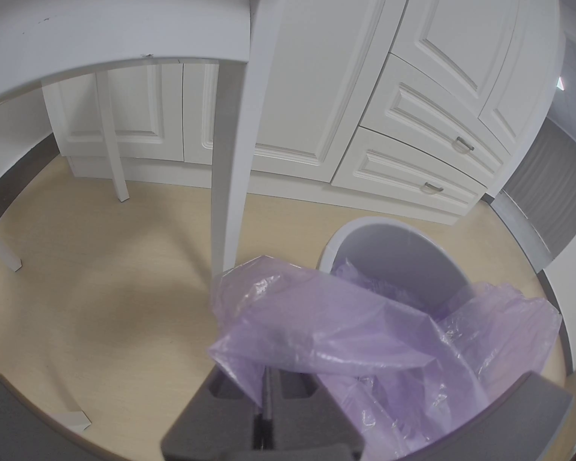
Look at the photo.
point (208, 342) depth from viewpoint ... 276 millimeters
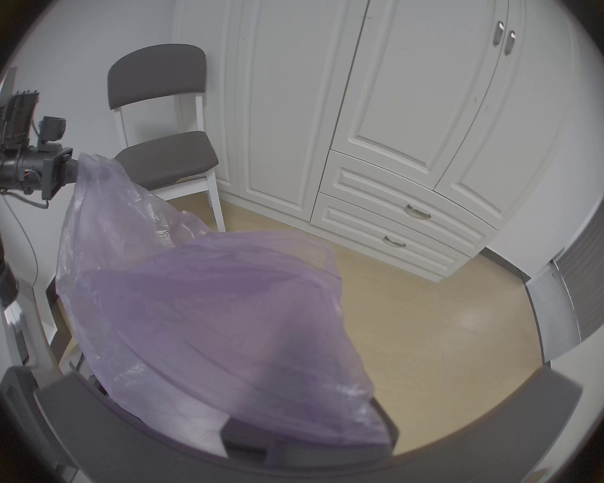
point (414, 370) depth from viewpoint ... 504 millimeters
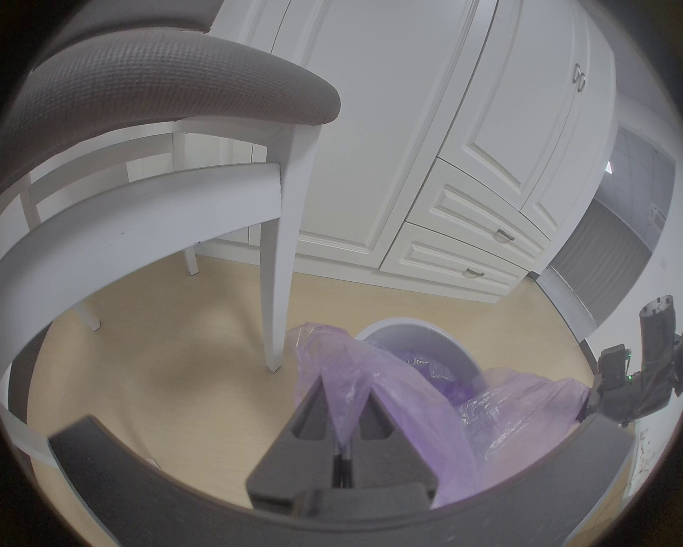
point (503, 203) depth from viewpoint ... 431 millimeters
